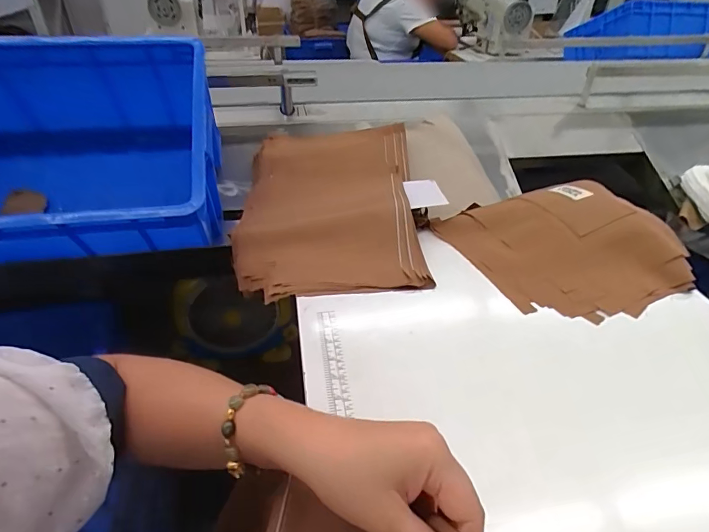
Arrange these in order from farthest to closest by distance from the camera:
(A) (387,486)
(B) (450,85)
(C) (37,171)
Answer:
(B) (450,85)
(C) (37,171)
(A) (387,486)

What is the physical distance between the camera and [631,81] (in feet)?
3.328

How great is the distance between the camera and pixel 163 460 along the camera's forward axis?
35.0 centimetres

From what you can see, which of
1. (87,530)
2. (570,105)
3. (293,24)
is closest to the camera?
(87,530)

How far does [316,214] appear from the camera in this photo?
2.156 ft

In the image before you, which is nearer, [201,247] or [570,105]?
[201,247]

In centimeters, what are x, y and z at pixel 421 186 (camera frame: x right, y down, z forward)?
(12.5, -14.8, 79.1)

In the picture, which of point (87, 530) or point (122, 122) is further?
point (122, 122)

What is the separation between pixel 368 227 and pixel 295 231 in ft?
0.356

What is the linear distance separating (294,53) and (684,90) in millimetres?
1147

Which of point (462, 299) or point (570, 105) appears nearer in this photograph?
point (462, 299)

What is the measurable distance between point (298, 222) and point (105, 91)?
1.411ft

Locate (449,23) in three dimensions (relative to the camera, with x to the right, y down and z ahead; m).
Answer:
(0.449, -1.144, 2.010)

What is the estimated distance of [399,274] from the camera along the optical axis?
57.0 cm

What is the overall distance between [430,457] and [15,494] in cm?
24.3

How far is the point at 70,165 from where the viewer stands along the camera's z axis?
0.809 meters

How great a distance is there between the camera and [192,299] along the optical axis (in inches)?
33.65

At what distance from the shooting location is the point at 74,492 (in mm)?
296

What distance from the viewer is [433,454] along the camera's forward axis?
0.255 metres

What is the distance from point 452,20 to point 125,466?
7.053 feet

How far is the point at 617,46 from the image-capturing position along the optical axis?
4.470 ft

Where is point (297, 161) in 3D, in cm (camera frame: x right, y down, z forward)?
(-11.1, -20.4, 82.7)

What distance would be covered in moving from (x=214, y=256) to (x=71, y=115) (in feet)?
1.385
